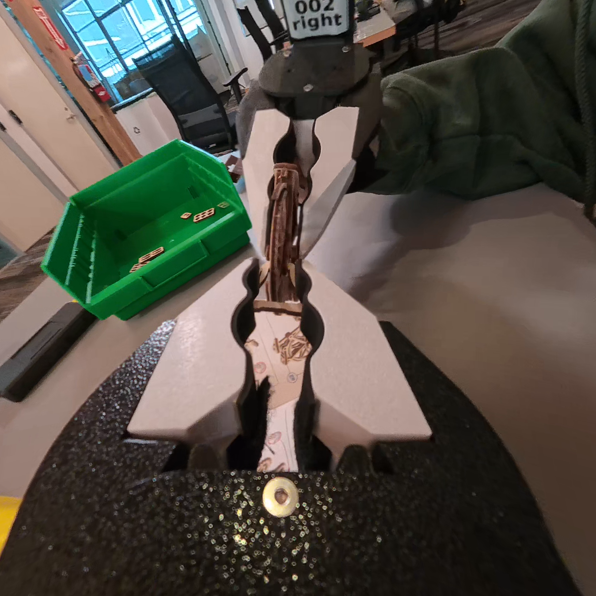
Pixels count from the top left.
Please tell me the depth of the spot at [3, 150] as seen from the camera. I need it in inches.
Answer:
122.6 inches.
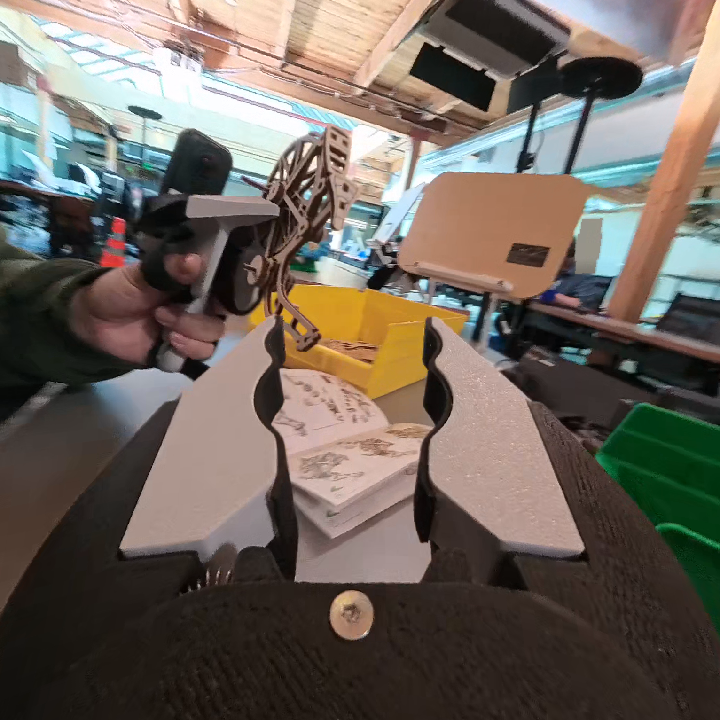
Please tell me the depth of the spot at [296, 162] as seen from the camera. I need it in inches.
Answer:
7.5 inches.
